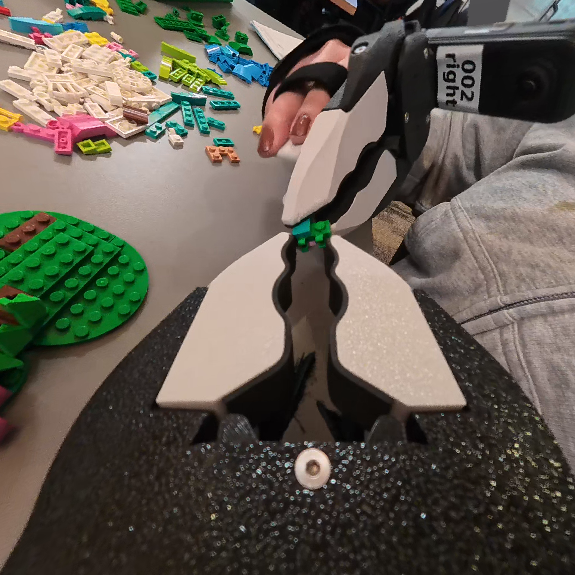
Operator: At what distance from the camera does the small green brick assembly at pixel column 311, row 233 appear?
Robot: 5.3in
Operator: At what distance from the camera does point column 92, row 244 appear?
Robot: 6.1in
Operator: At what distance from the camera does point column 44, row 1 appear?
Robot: 10.3in
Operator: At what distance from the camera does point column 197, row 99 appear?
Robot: 10.4in
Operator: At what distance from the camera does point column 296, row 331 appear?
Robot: 7.3in
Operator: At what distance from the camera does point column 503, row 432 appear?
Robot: 2.3in
